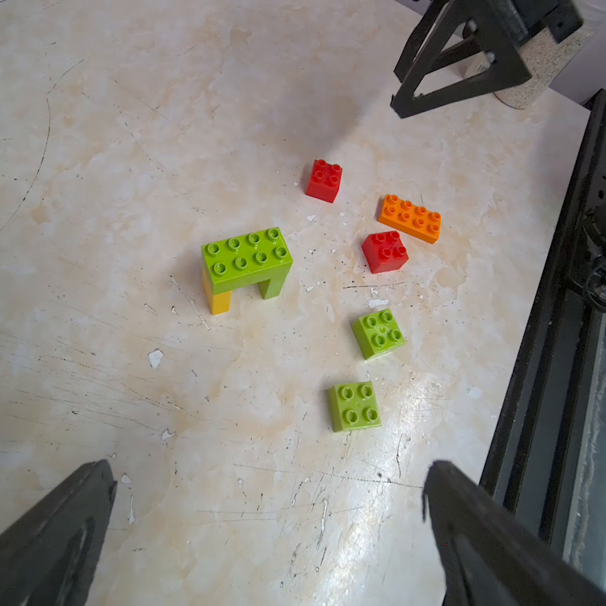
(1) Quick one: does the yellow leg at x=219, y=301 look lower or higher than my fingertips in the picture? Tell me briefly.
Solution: The yellow leg at x=219, y=301 is higher in the picture.
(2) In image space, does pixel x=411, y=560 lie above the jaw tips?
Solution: No.
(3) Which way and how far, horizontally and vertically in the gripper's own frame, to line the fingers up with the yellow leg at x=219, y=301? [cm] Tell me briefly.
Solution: It's 3.4 centimeters to the left and 4.3 centimeters down.
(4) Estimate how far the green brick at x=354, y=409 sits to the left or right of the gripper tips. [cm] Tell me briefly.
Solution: Best guess: 7.0 centimeters to the right.
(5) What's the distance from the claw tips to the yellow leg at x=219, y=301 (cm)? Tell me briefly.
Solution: About 18.6 centimeters from the yellow leg at x=219, y=301.
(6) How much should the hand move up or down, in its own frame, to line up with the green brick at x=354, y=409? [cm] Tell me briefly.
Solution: Go 10.3 centimeters down.
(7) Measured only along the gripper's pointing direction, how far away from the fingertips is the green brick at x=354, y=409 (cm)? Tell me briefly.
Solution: It's 12.8 centimeters.
